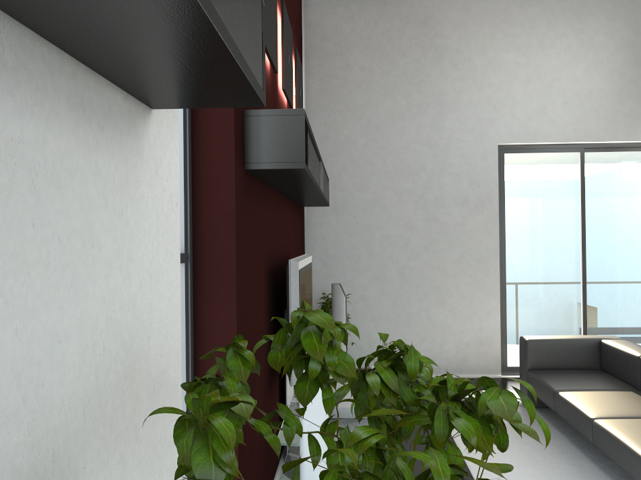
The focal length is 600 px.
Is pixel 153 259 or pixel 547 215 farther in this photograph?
pixel 547 215

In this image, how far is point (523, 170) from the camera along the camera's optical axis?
22.8 feet

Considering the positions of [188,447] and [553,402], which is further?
[553,402]

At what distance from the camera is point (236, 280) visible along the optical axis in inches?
108

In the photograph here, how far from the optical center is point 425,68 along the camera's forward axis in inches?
272

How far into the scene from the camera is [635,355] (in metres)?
4.84

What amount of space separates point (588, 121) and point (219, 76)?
21.4ft

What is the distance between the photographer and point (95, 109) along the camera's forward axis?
1.24m

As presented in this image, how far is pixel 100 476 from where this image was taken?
1.25 metres

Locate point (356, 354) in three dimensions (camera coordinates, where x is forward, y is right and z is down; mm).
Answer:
(6962, 420, 1337)

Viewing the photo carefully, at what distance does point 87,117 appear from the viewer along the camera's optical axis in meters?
1.20

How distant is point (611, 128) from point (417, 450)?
4.48 metres

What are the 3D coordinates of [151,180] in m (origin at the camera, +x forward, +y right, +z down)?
(1.58, -0.45, -0.16)

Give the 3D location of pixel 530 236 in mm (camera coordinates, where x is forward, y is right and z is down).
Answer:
(6961, 2461, -36)

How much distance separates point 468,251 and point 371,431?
632cm

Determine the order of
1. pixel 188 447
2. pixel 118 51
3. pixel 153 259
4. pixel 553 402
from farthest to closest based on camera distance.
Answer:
1. pixel 553 402
2. pixel 153 259
3. pixel 118 51
4. pixel 188 447

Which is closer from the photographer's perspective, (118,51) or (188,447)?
(188,447)

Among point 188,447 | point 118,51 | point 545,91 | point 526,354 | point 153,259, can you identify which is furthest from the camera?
point 545,91

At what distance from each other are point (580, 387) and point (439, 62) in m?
3.93

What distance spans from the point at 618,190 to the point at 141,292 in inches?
265

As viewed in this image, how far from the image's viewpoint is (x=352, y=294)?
6961mm

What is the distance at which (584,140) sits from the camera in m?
6.83

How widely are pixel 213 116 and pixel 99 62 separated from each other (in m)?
1.59
